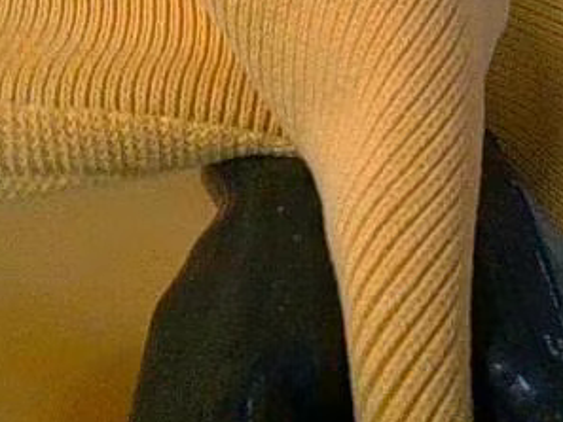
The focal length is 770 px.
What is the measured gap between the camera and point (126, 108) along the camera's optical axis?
7.7cm

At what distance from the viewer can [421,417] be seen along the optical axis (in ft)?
0.191

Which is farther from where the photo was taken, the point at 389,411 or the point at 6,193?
the point at 6,193

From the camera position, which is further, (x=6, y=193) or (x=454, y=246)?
(x=6, y=193)

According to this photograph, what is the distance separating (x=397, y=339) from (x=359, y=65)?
0.022 metres

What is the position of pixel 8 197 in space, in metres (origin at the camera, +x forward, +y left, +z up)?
(0.081, 0.028, 0.002)

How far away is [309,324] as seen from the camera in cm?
6.0

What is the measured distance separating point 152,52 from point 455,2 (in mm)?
33

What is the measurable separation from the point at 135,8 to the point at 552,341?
53mm

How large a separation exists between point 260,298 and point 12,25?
0.045 metres

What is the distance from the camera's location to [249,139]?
0.249ft

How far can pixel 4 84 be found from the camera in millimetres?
78

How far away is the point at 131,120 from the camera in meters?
0.077

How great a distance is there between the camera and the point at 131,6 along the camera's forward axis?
0.082 m

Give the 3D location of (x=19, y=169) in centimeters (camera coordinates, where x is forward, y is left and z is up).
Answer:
(7.8, 2.6, 0.4)

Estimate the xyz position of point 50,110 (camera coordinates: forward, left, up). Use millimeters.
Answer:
(76, 23, 10)

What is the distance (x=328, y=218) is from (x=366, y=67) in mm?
13

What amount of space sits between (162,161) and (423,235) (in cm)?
3.1

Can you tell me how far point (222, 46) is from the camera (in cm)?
7.8

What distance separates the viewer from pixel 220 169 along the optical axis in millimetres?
75
